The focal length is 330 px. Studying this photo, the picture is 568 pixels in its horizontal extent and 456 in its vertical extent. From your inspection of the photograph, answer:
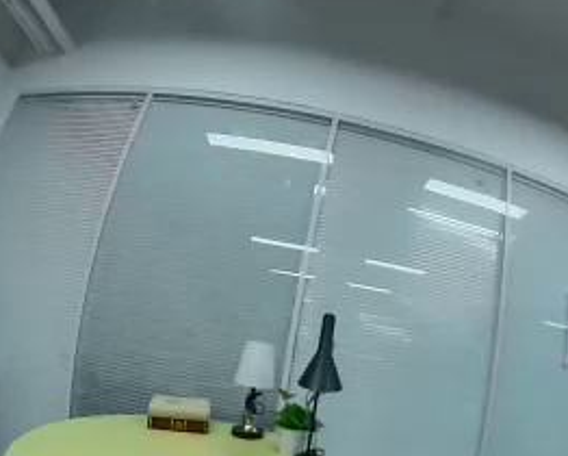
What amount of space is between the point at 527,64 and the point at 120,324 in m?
3.22

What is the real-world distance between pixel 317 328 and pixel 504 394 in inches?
43.44

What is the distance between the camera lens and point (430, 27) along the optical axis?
7.160 ft

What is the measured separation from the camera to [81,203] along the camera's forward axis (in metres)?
1.84

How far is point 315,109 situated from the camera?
6.334 ft

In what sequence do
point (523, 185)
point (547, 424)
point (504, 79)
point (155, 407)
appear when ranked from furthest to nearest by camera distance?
point (504, 79)
point (523, 185)
point (547, 424)
point (155, 407)

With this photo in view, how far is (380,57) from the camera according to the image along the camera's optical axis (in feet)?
6.86

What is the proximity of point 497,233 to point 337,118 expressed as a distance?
1.15 meters

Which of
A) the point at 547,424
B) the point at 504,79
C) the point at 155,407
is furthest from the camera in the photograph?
the point at 504,79

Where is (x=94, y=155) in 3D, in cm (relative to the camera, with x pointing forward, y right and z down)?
(193.6, -110.9, -45.6)

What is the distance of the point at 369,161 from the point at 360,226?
1.308 feet

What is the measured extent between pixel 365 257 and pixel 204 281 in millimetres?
813

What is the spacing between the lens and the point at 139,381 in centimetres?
148.8

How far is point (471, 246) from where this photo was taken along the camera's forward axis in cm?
163.8

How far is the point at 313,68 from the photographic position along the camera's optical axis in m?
2.06

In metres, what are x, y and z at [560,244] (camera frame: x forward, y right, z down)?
(1.626, 1.716, 0.006)

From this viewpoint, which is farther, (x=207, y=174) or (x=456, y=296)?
(x=207, y=174)

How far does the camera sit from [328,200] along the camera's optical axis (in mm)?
1756

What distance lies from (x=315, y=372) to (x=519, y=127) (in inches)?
84.60

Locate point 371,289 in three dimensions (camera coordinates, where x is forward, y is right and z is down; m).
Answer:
(1.579, 0.434, 0.301)

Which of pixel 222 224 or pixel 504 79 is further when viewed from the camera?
pixel 504 79

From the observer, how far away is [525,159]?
1837mm

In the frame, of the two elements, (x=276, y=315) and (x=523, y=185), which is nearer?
(x=276, y=315)
